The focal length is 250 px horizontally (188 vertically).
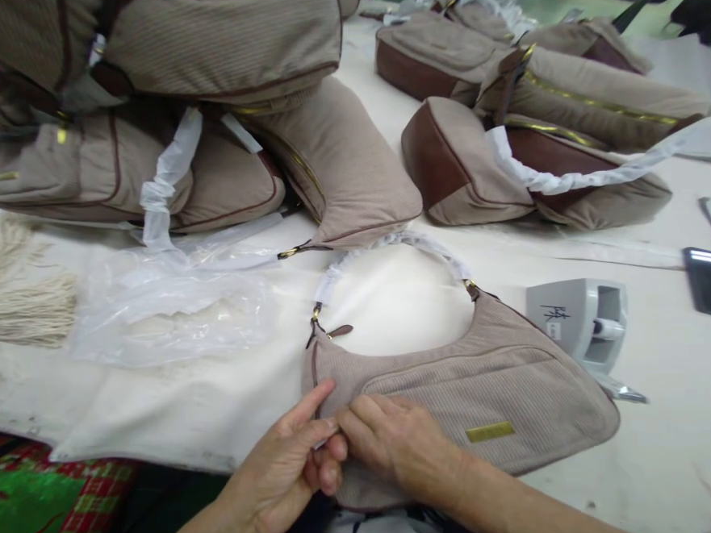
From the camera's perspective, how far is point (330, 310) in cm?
40.8

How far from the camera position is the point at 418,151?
1.630 feet

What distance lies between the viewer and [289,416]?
0.238m

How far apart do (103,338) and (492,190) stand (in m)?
0.582

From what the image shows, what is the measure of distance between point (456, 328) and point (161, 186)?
0.506 meters

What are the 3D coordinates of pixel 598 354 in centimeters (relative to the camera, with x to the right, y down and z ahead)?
(33.6, 16.2, 37.1)

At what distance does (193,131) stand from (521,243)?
0.589 m

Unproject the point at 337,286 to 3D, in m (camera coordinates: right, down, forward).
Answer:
(-0.032, 0.046, 0.425)

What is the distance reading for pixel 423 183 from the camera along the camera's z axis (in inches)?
19.51

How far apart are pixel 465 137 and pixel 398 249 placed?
0.891 ft

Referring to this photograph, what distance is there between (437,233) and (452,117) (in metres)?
0.265

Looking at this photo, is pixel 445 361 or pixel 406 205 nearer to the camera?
pixel 445 361

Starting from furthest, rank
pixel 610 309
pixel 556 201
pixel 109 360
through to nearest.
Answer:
pixel 556 201, pixel 610 309, pixel 109 360

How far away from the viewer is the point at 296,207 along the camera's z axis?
0.478 metres

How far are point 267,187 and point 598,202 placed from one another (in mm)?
498

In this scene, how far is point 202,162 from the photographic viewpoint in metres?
0.354

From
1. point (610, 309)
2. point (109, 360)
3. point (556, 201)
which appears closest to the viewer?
point (109, 360)

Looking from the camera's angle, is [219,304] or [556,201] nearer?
[219,304]

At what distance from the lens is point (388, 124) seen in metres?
0.727

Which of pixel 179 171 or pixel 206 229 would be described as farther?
pixel 206 229

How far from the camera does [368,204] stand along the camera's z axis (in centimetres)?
36.7

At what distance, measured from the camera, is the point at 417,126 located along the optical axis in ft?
1.617

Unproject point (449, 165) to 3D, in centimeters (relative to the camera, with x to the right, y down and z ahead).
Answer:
(15.7, -22.5, 44.2)
